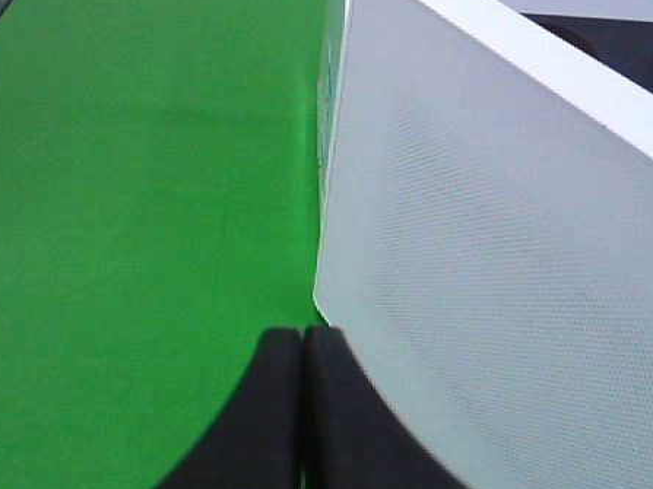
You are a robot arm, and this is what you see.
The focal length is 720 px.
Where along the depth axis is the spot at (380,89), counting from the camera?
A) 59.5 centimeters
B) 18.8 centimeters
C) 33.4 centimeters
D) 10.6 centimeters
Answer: C) 33.4 centimeters
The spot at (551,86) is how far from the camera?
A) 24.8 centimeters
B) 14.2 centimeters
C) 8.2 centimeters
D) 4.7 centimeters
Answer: A) 24.8 centimeters
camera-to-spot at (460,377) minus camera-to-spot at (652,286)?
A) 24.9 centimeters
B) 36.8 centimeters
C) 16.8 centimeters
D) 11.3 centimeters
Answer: D) 11.3 centimeters
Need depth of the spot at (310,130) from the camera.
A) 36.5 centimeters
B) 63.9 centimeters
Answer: B) 63.9 centimeters
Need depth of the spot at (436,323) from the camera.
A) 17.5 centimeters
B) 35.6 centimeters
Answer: B) 35.6 centimeters
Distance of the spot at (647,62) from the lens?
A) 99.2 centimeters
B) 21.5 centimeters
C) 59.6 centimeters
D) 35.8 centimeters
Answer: C) 59.6 centimeters
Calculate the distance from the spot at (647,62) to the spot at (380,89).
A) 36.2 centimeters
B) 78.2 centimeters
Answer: A) 36.2 centimeters
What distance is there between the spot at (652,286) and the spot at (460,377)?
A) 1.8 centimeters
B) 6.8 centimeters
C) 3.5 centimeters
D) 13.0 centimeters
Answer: D) 13.0 centimeters
